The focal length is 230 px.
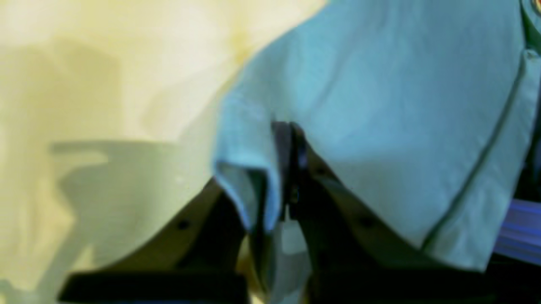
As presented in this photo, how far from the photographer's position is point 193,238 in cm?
6.1

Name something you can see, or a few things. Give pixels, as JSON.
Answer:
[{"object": "T-shirt", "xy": [381, 106]}]

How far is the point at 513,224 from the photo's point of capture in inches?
10.84

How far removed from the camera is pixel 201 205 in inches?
2.95

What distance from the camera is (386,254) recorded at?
0.181 ft

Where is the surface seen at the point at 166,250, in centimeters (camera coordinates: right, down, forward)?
(-2.7, 2.4, 5.7)

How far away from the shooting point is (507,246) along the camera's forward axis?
277 mm

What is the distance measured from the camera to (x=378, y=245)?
58mm

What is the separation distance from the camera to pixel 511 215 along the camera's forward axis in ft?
0.920

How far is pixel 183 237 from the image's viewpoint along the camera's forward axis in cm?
6.1
